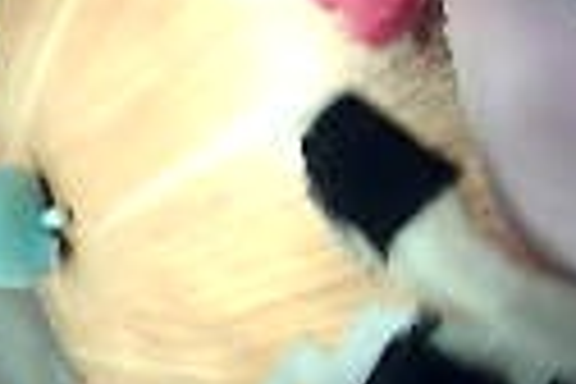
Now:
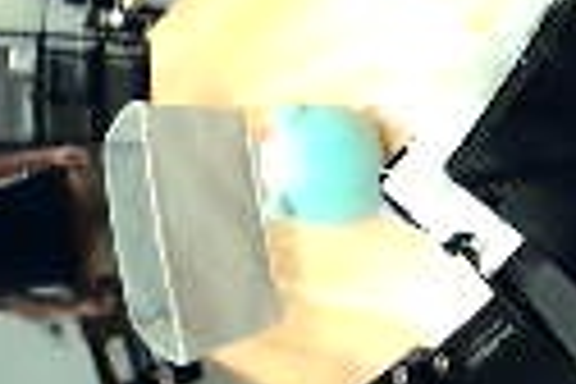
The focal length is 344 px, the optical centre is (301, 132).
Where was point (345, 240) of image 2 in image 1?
[69, 296]
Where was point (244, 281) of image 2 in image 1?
[28, 349]
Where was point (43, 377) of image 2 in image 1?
out of view
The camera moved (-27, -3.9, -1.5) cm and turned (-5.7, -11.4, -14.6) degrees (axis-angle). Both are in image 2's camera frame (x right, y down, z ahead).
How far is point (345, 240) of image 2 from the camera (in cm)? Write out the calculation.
In image 1: (69, 296)
Lens distortion: too large to triangulate
Estimated depth ≈ 38.5 cm
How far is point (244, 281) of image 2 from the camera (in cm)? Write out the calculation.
In image 1: (28, 349)
Lens distortion: too large to triangulate
Estimated depth ≈ 43.7 cm
